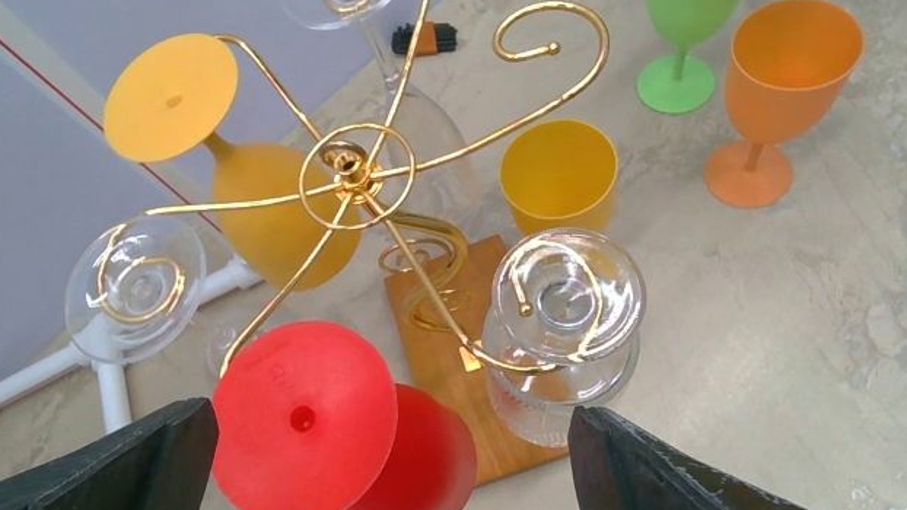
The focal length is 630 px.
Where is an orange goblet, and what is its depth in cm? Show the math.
Location: (795, 53)
Endpoints: (716, 194), (822, 0)
Apparent size = √((822 − 716)² + (194 − 0)²) = 221 px
Physical size ≈ 18.1 cm
Distance from the camera = focal length × physical size ÷ apparent size = 630 × 18.1 ÷ 221 = 51.6 cm
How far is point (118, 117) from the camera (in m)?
0.311
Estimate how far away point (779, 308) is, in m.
0.527
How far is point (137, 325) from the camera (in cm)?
26.3
